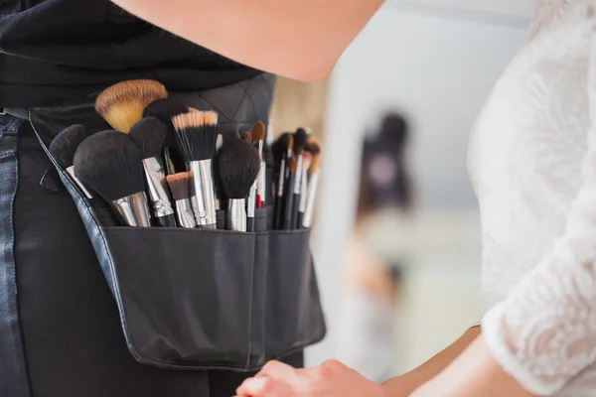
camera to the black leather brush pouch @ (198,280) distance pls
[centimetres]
The black leather brush pouch @ (198,280) sits about 93.7 centimetres away.

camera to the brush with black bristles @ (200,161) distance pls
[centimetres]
The brush with black bristles @ (200,161) sits about 93.1 centimetres away.

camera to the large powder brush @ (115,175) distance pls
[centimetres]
The large powder brush @ (115,175) sits about 89.3 centimetres away.

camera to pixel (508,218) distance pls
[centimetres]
Pixel (508,218) sits about 77.4 centimetres away.

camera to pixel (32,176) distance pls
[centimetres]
Pixel (32,176) sits about 92.2 centimetres away.

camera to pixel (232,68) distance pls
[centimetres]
Pixel (232,68) sits about 99.2 centimetres away.

